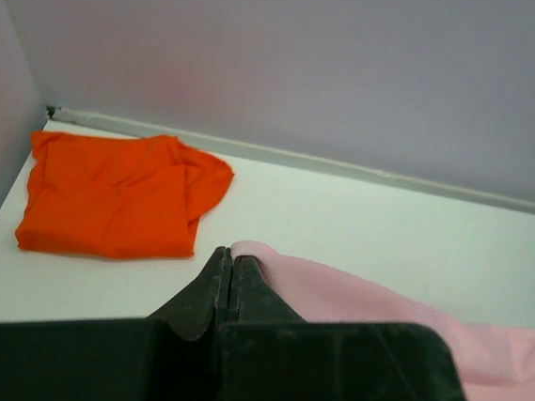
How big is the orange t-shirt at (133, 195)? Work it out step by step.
True size ≈ 27.0 cm
Edge pixels: (28, 187), (218, 203)
Size in pixels = √((218 - 28)² + (203 - 187)²) = 191 px
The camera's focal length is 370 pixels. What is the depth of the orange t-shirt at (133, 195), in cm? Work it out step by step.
Distance = focal length · true size / size in pixels = 370 · 27.0 / 191 = 52.3 cm
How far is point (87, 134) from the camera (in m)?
0.602
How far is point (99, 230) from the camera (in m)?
0.485
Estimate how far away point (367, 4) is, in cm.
44.3
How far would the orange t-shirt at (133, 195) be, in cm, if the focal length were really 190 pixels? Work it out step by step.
Distance = focal length · true size / size in pixels = 190 · 27.0 / 191 = 26.9 cm
